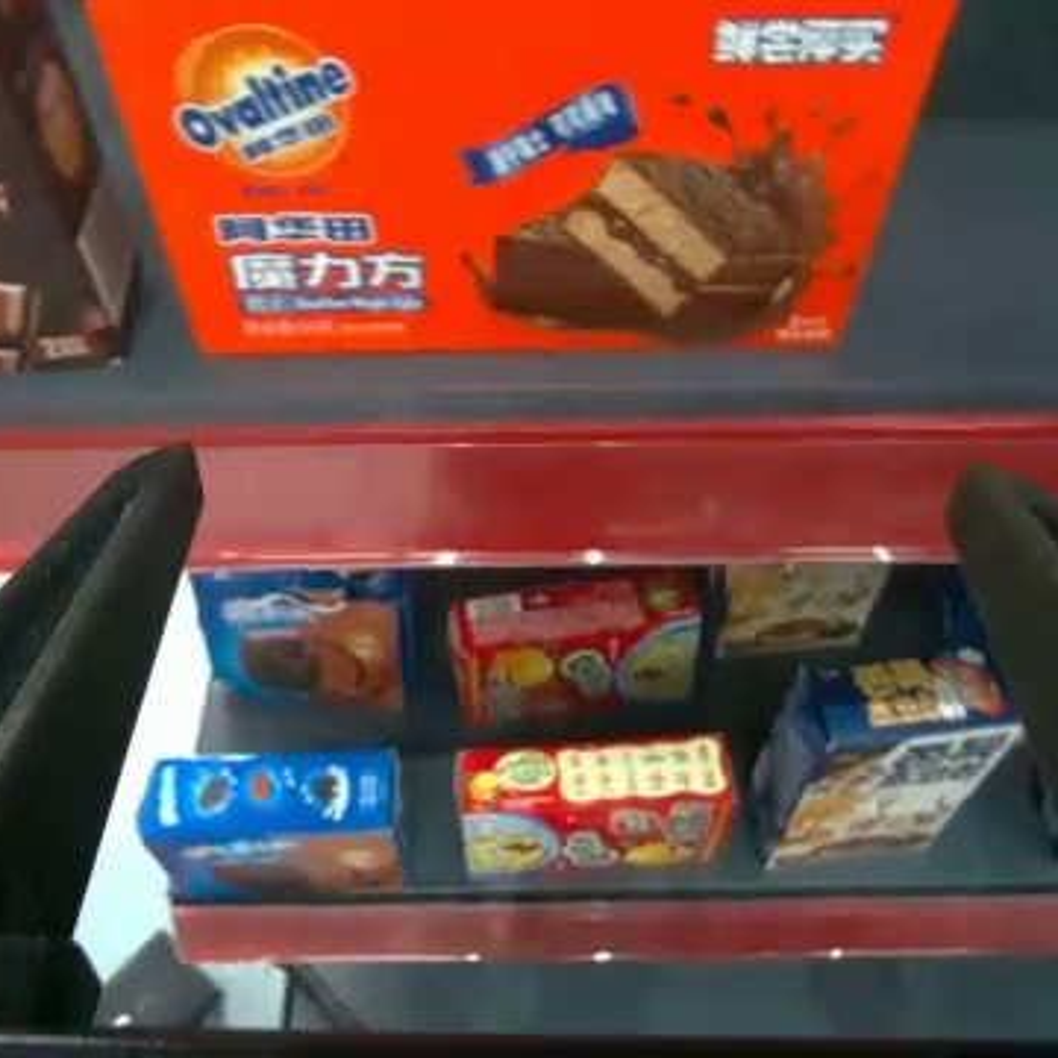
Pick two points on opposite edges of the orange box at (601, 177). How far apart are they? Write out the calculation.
True span ~ 15.7 cm
Endpoints: (145, 177), (894, 177)
Span in the image = 894 - 145 = 749 px
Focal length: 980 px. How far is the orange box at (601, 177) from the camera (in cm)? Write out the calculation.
Distance from the camera = focal length * true span / span in the image = 980 * 15.7 / 749 = 20.5 cm
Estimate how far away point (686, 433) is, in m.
0.228
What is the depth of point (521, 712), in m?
0.592
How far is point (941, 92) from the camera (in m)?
0.333
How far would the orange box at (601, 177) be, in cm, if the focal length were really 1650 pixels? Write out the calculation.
Distance from the camera = focal length * true span / span in the image = 1650 * 15.7 / 749 = 34.6 cm
